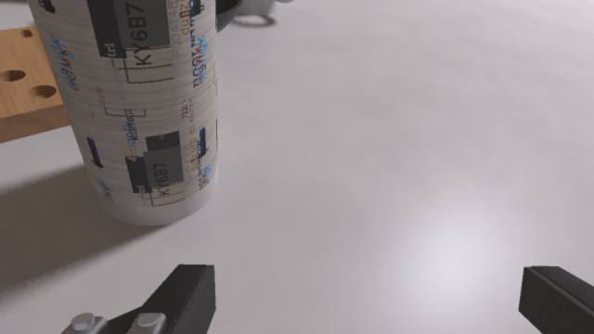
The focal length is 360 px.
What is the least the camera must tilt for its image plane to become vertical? about 42 degrees
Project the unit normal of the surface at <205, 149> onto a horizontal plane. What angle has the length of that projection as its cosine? about 0 degrees
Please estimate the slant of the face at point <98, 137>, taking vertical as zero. about 0 degrees
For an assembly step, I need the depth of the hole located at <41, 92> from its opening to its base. about 0.7 centimetres
